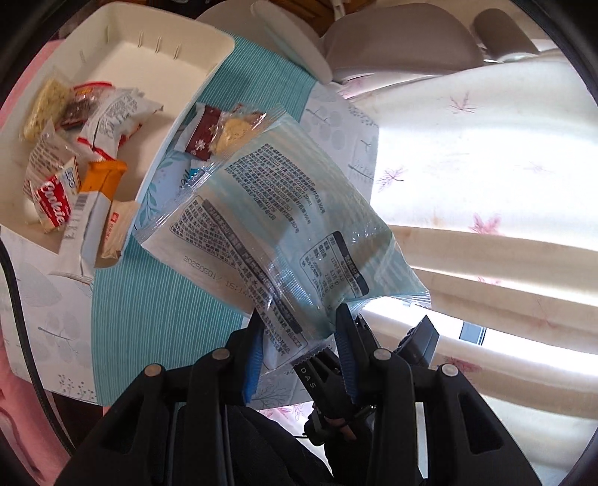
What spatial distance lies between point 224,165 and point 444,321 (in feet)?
1.49

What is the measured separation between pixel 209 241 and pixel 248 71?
0.35 m

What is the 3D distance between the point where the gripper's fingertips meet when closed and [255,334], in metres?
0.04

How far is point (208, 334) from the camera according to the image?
30.3 cm

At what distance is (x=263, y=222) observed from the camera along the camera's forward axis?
0.11 meters

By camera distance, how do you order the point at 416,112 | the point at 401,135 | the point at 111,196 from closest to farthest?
the point at 111,196 → the point at 416,112 → the point at 401,135

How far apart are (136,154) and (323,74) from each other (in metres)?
0.36

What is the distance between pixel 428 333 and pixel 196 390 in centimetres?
17.4

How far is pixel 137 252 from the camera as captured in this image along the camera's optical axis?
0.791ft

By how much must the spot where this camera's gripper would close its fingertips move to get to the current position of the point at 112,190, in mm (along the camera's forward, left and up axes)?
(31, 177, 95)

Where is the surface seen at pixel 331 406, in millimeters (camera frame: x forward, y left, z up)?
(161, -28, -127)

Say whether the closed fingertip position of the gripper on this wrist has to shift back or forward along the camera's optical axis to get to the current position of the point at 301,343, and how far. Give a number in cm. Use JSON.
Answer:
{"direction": "back", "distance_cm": 2.1}

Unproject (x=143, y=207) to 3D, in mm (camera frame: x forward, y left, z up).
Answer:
(239, 194, 58)

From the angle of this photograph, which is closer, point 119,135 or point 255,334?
point 255,334

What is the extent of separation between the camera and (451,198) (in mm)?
315

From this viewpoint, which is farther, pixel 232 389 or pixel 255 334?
pixel 255 334

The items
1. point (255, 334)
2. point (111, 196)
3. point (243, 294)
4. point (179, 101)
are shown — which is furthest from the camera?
point (179, 101)

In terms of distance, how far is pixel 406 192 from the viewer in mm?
400

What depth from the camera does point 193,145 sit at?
0.841 ft

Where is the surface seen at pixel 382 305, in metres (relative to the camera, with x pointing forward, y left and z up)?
(0.407, -0.159, -0.098)

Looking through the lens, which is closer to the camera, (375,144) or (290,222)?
(290,222)

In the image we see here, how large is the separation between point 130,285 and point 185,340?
109 millimetres

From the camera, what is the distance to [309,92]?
1.165 ft

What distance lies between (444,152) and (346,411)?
0.46m

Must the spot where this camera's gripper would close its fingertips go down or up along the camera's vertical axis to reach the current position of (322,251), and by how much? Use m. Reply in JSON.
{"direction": "up", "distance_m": 0.036}

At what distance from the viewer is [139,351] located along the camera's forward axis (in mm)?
245

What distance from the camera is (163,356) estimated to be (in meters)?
0.27
